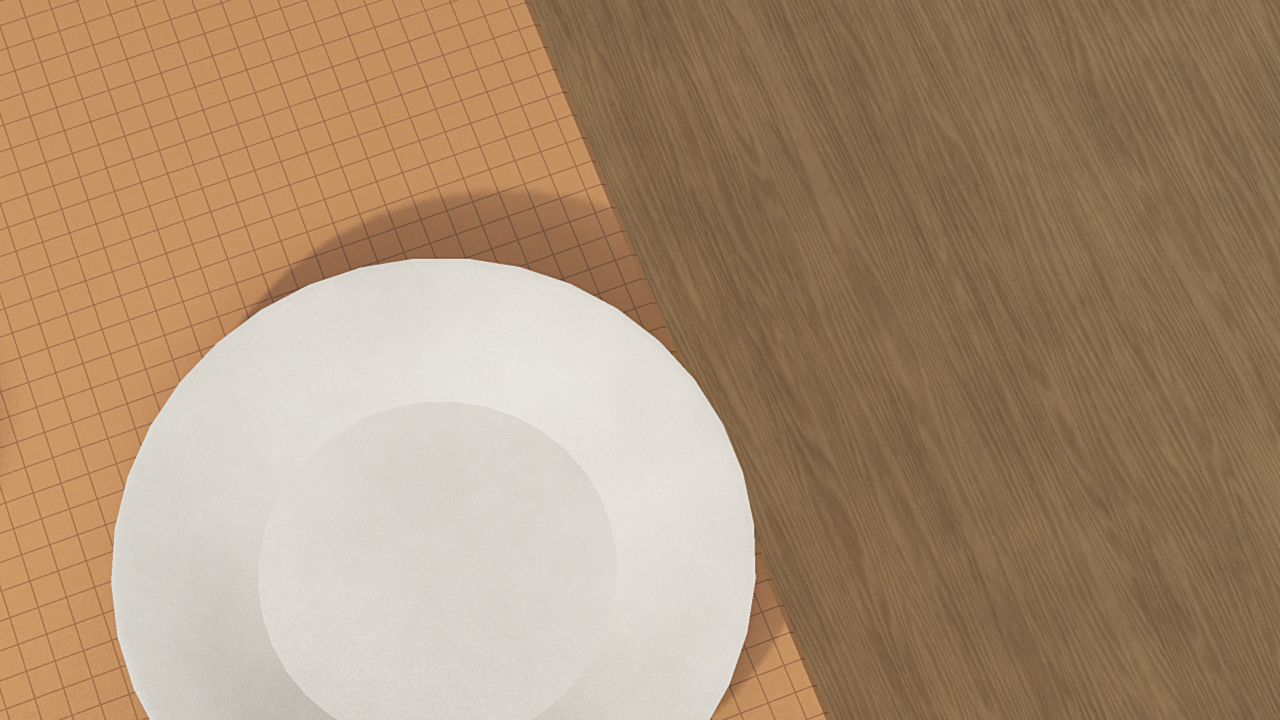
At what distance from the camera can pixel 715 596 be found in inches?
31.19

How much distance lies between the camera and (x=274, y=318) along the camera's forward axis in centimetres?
81.9

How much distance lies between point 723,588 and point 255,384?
0.165 metres

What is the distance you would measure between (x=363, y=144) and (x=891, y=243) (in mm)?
714

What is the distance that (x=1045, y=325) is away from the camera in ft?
4.981

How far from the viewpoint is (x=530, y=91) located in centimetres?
87.4

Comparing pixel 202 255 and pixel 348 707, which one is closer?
pixel 348 707

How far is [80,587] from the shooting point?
0.809 metres

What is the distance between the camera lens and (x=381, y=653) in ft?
2.619

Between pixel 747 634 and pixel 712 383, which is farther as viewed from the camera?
pixel 712 383

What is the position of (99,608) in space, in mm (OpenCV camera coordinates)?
(-172, 79, 806)

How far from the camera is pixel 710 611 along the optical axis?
2.594 ft

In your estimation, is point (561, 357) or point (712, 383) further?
point (712, 383)

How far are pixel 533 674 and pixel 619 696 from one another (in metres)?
0.029

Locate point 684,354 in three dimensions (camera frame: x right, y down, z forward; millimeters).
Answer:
(26, -3, 1508)

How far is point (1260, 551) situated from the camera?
1470mm

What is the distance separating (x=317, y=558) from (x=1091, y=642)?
2.432 ft
